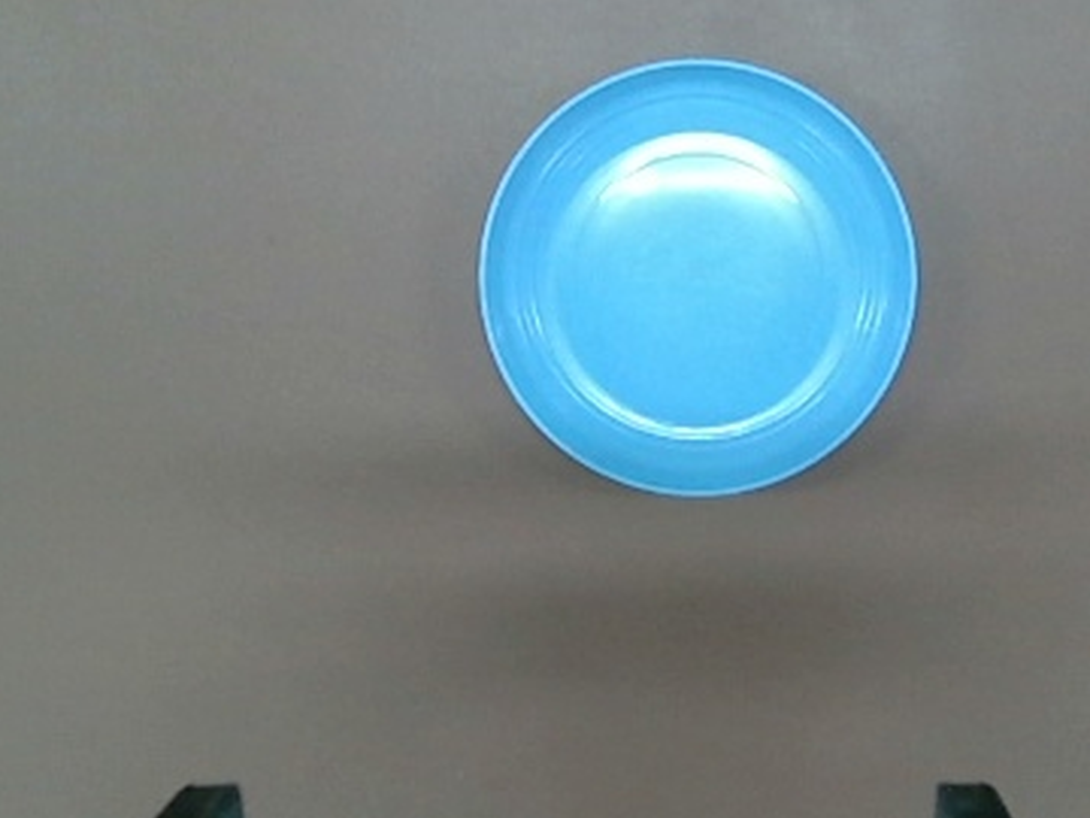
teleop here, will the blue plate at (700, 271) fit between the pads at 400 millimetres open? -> yep
